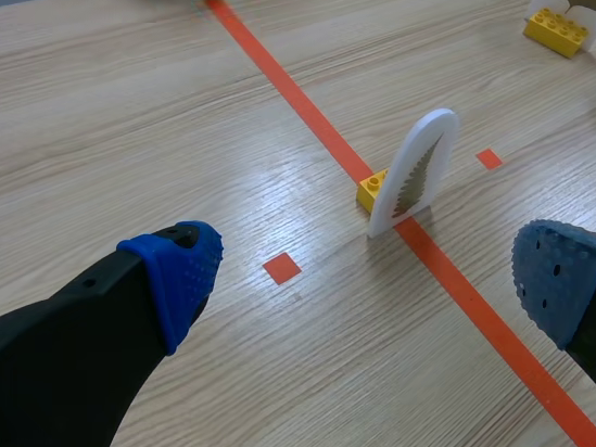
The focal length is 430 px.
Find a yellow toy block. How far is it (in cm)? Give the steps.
Position in the image: (562, 35)
Opposite edges: (531, 18), (580, 44)
Apparent size = sqrt((580 - 531)**2 + (44 - 18)**2) = 55 px
Physical size ~ 6.3 cm
Distance from the camera = focal length * physical size / apparent size = 430 * 6.3 / 55 = 49.3 cm
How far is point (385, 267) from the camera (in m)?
0.31
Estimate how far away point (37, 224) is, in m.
0.30
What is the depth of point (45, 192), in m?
0.31
